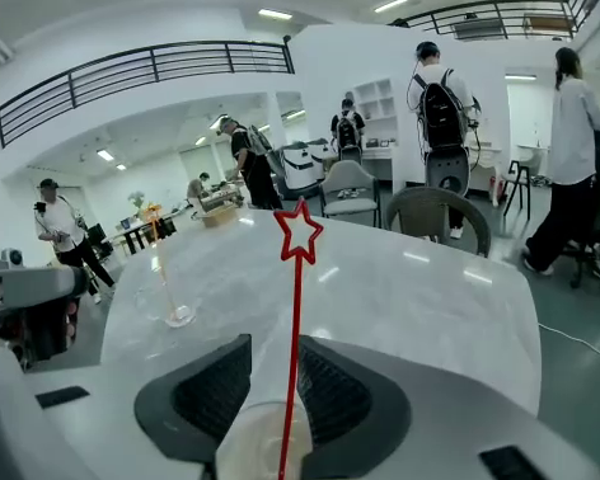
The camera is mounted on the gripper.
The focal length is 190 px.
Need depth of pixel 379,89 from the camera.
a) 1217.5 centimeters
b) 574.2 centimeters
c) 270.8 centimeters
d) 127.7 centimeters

c

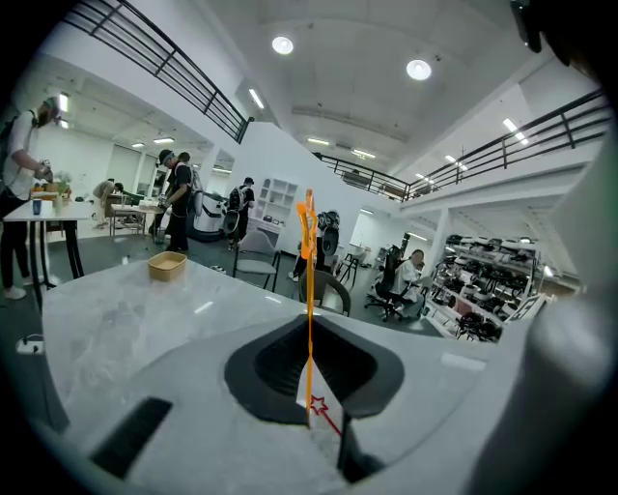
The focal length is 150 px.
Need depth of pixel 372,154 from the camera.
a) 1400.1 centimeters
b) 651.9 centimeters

b

